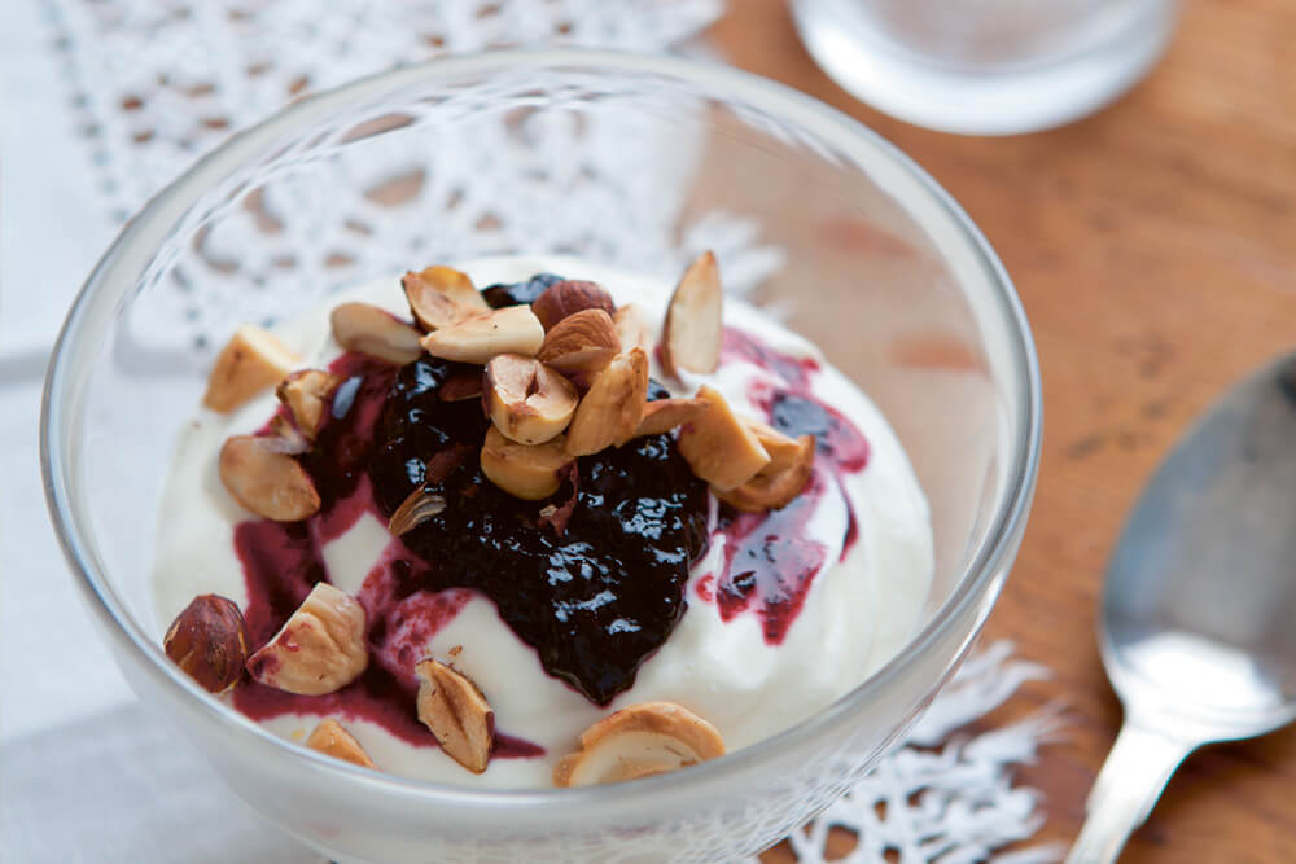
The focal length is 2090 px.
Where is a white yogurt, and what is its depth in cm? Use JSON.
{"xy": [691, 652], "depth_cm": 24.1}
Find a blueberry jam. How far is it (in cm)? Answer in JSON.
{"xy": [525, 555], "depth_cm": 23.8}
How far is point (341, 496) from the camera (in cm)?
25.1
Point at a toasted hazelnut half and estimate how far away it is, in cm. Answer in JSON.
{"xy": [639, 745], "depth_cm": 23.4}
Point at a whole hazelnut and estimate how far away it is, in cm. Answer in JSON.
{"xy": [209, 641], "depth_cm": 24.1}
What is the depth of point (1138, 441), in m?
0.33
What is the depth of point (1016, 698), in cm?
29.6
